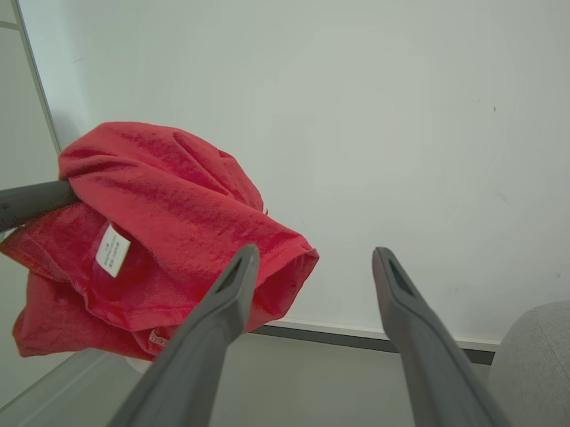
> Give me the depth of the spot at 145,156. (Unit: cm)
The depth is 20.7 centimeters.
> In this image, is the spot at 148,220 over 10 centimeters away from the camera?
Yes
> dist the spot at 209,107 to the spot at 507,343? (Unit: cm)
Roughly 76.1 centimeters in a straight line.
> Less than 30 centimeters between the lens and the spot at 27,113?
No
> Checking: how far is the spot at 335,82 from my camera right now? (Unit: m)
0.595 meters or so.
